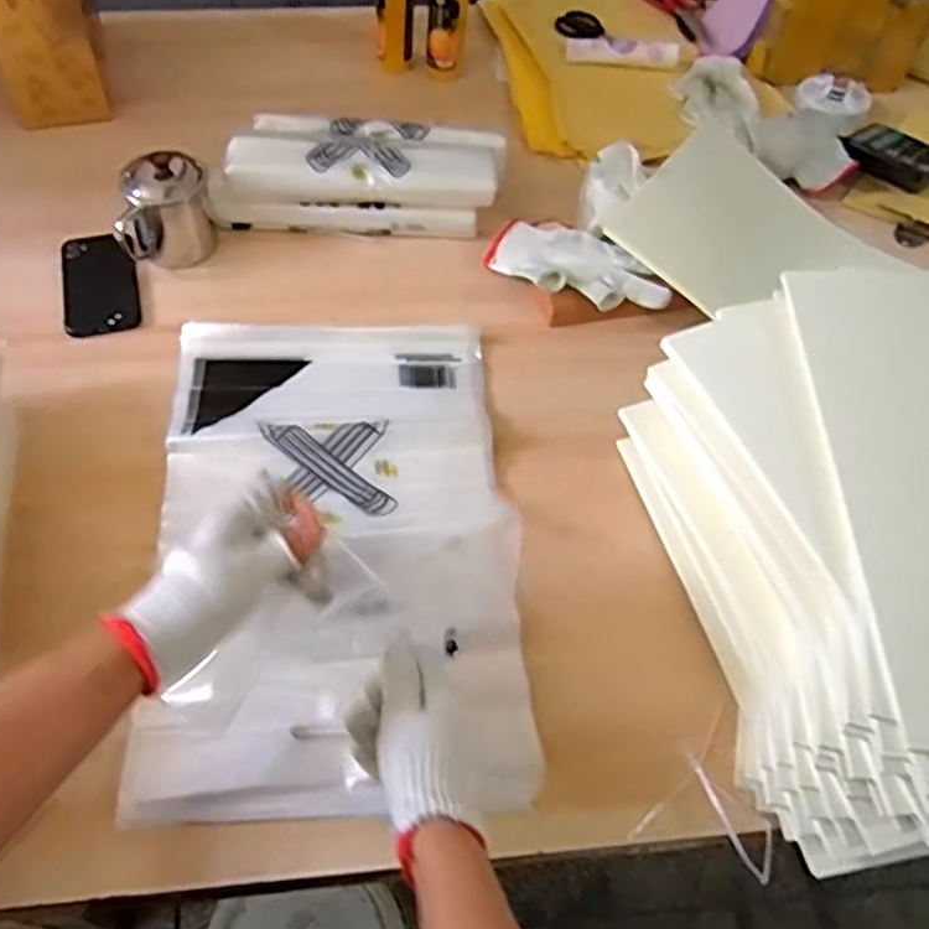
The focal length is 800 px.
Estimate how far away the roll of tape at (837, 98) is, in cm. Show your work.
Endpoints: (794, 87), (871, 103)
True span ≈ 10.7 cm
Span in the image = sqrt((871 - 794)^2 + (103 - 87)^2) = 79 px
Distance from the camera = focal length * true span / span in the image = 800 * 10.7 / 79 = 108.4 cm
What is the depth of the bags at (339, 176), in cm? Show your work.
Endpoints: (212, 172), (498, 188)
True span ≈ 33.2 cm
Span in the image = sqrt((498 - 212)^2 + (188 - 172)^2) = 286 px
Distance from the camera = focal length * true span / span in the image = 800 * 33.2 / 286 = 92.9 cm
